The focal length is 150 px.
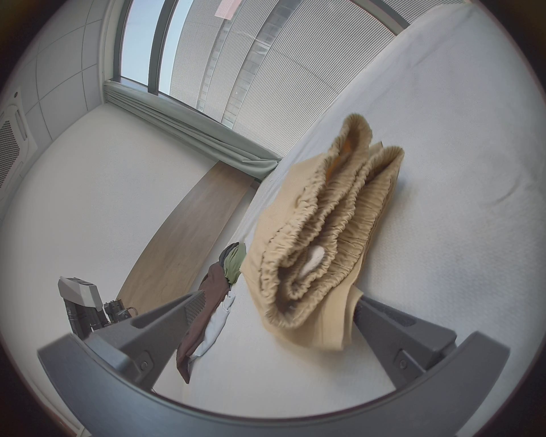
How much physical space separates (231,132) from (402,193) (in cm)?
126.3

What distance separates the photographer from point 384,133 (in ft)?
0.48

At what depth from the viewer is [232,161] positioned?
3.940 ft

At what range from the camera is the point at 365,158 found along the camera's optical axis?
84 millimetres

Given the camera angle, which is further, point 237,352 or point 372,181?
point 237,352

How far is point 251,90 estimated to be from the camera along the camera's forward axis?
2.886 ft

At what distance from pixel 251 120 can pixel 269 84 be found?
0.33m

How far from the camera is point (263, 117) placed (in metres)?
1.03

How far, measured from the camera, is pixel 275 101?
903 mm

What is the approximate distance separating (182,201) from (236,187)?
46.4 centimetres

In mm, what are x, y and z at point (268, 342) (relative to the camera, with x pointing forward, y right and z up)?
(138, -5, -140)

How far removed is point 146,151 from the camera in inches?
40.33

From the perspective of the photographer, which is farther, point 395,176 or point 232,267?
point 232,267

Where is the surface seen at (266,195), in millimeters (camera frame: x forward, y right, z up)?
(721, -28, 119)

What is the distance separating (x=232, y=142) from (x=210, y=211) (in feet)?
1.94

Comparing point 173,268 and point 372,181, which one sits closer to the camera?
point 372,181

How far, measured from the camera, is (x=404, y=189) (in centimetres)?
9.3

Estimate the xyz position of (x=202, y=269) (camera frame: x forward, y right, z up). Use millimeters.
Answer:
(890, -461, -331)

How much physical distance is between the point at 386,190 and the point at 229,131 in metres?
1.27

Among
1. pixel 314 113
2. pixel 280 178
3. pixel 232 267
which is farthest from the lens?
pixel 314 113

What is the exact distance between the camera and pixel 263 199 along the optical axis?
710mm

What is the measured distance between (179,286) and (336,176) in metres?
1.02

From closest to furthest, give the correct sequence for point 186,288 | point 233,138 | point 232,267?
point 232,267, point 186,288, point 233,138
